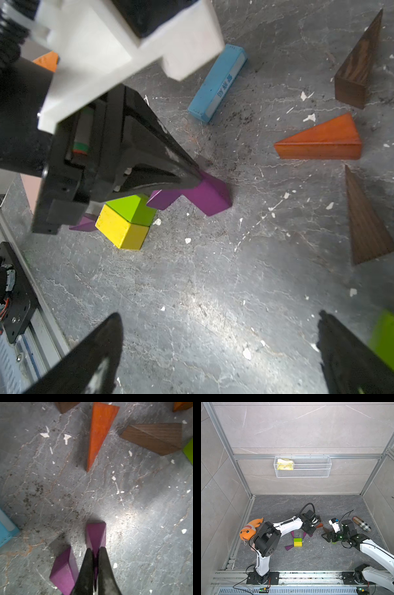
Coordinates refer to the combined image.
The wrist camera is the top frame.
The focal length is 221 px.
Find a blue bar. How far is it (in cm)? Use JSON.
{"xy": [217, 84], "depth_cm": 25.4}
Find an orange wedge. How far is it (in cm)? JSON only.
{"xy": [321, 140], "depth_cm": 16.7}
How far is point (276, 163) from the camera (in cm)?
21.2
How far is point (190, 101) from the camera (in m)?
0.289
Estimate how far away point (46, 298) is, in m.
0.340
